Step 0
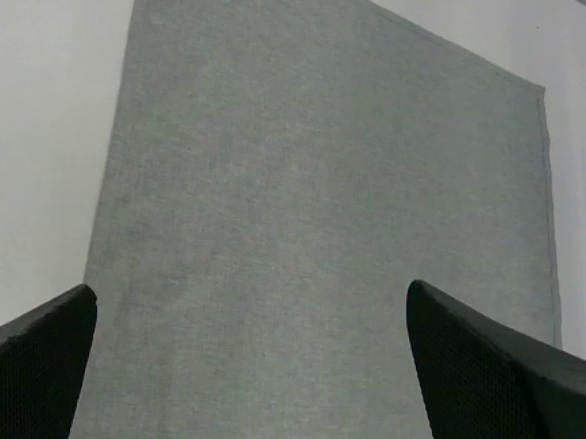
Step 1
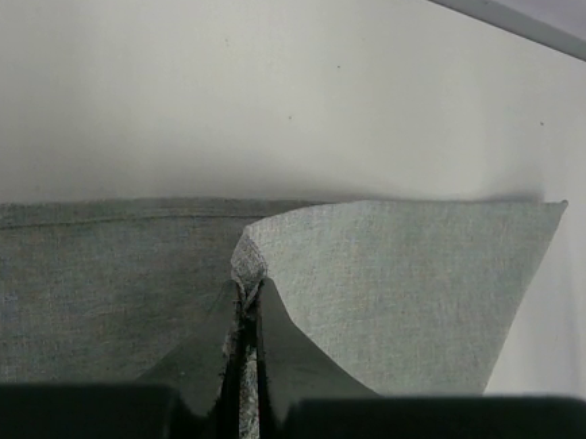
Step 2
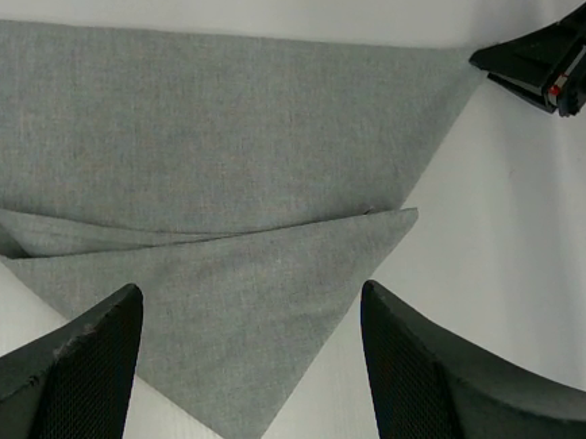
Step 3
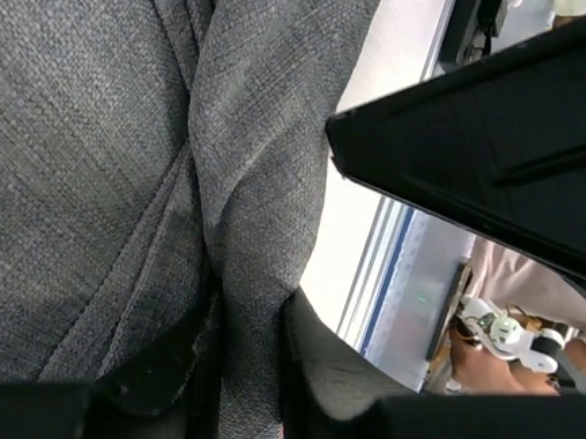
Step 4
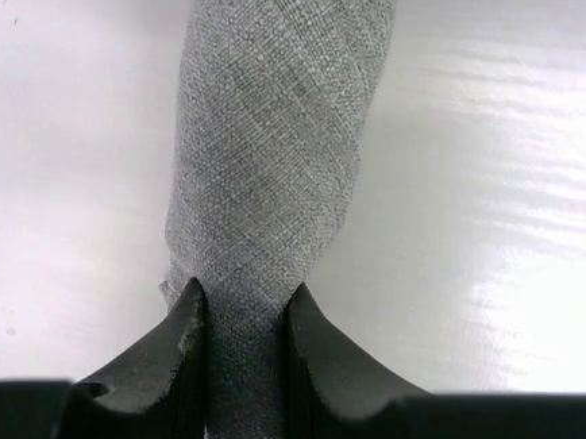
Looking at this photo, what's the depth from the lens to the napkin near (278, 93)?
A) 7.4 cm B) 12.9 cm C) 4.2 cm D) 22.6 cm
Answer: B) 12.9 cm
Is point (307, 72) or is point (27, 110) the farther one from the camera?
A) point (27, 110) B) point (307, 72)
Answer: A) point (27, 110)
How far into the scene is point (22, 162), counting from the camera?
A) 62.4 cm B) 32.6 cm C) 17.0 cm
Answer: C) 17.0 cm
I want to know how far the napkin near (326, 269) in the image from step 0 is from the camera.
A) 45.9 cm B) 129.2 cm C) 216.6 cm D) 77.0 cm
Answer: A) 45.9 cm
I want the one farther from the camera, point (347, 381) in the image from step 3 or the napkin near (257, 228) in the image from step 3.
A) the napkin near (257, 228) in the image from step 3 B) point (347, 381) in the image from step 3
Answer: A) the napkin near (257, 228) in the image from step 3
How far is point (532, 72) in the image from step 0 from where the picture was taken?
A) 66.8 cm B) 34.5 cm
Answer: A) 66.8 cm
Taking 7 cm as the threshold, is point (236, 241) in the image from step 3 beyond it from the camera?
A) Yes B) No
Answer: A) Yes
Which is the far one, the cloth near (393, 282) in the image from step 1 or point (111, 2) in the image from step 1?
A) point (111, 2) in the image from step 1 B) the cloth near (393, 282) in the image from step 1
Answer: B) the cloth near (393, 282) in the image from step 1
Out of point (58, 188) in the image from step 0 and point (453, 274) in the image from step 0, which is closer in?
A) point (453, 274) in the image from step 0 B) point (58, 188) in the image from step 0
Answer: B) point (58, 188) in the image from step 0
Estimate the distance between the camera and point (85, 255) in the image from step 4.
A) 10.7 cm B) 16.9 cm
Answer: B) 16.9 cm
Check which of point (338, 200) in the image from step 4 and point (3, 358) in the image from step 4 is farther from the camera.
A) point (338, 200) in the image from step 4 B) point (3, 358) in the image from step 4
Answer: B) point (3, 358) in the image from step 4
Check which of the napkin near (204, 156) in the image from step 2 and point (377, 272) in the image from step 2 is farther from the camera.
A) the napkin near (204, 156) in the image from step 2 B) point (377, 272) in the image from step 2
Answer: B) point (377, 272) in the image from step 2
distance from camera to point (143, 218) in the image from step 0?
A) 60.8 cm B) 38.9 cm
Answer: B) 38.9 cm
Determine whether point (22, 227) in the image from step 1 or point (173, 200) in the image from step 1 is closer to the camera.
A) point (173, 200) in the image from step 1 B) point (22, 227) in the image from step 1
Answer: B) point (22, 227) in the image from step 1
